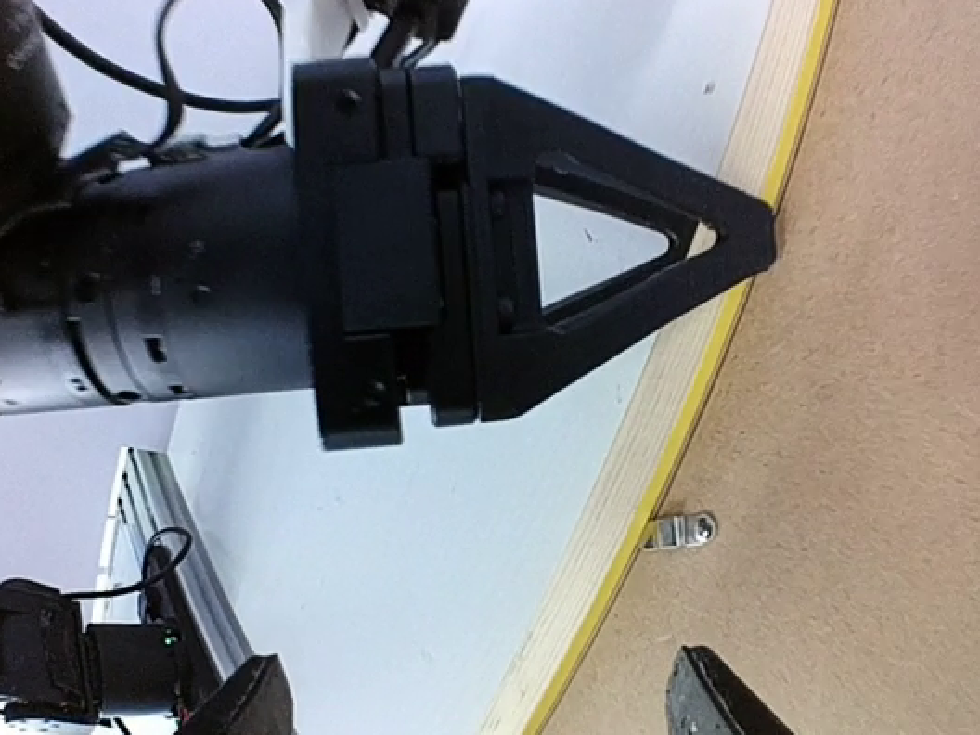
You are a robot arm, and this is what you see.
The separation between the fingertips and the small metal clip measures 8.8cm.
